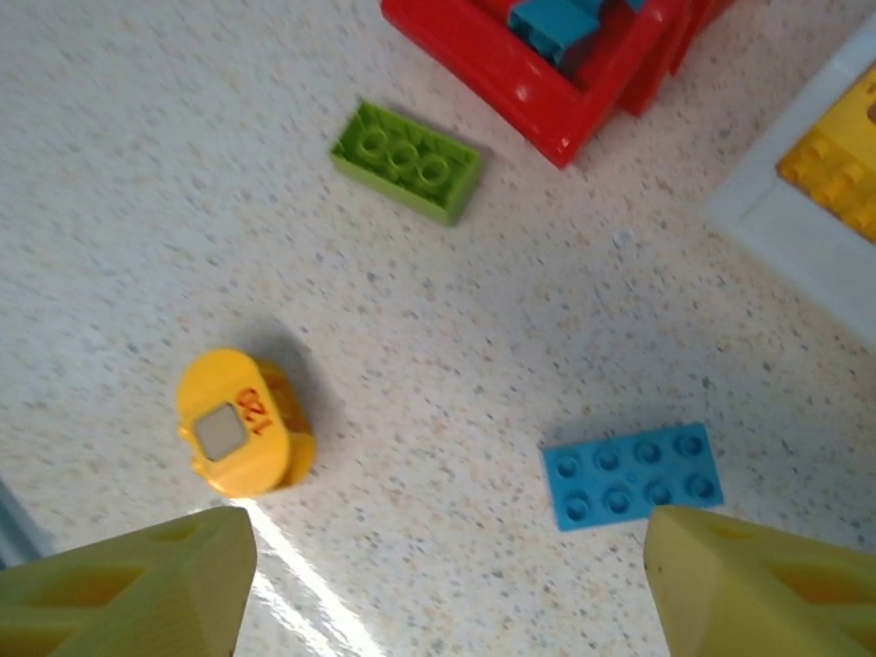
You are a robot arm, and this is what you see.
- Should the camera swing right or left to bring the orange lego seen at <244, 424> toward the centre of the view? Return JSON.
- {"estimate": "left"}
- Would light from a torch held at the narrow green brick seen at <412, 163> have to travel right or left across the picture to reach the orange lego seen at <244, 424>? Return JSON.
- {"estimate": "left"}
